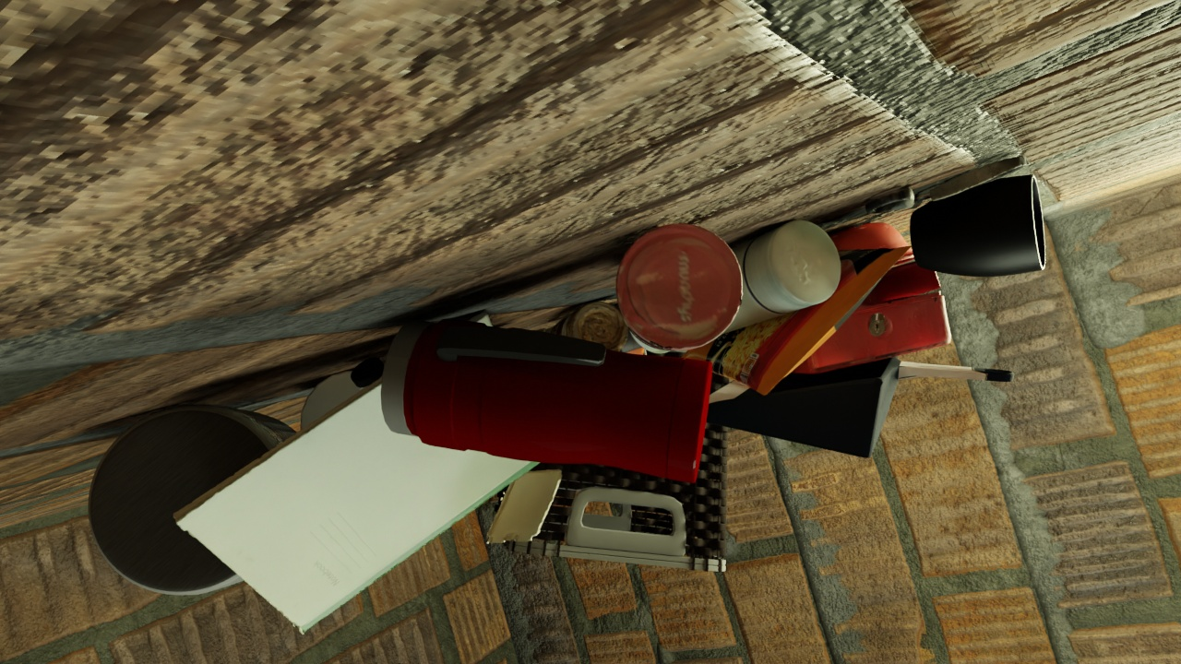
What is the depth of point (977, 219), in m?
0.719
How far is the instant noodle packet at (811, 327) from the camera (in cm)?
74.4
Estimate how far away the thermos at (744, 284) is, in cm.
72.5
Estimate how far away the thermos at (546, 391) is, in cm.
53.2
